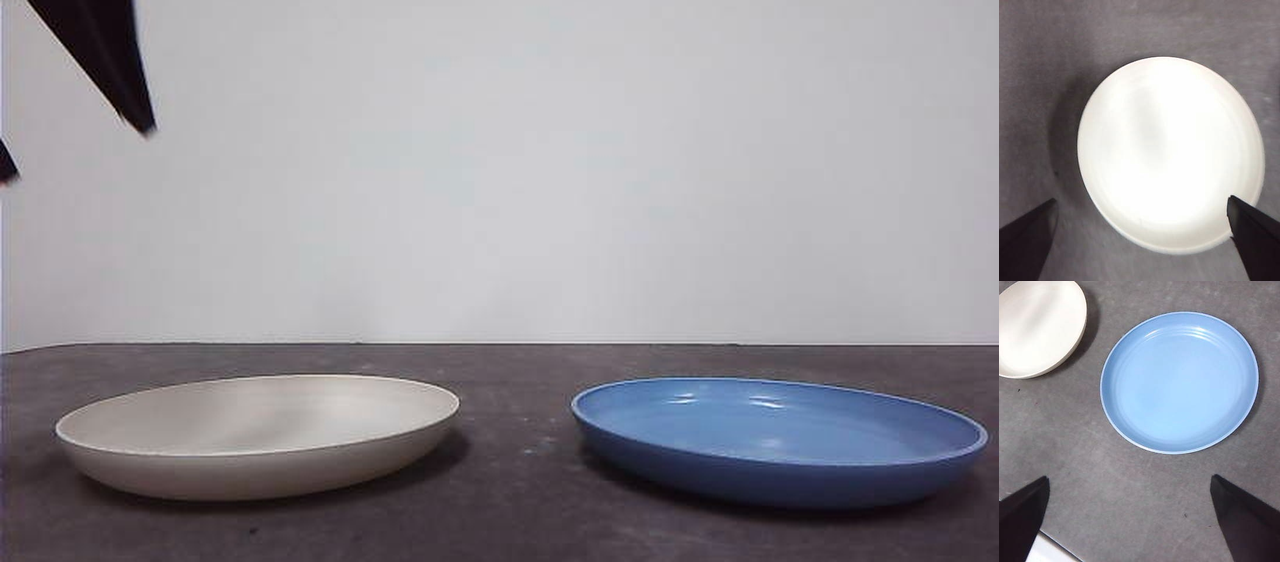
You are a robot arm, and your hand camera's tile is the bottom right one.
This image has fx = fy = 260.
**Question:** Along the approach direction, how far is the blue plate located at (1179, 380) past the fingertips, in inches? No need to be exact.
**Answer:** about 10 in

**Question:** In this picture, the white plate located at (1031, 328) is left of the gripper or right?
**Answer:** left

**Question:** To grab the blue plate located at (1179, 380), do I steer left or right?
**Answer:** right

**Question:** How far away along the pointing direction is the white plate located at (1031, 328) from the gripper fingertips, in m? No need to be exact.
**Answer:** about 0.37 m

